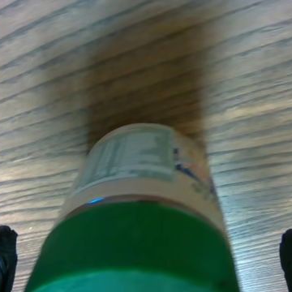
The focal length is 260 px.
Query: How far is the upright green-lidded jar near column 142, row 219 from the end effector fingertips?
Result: 0.028 m
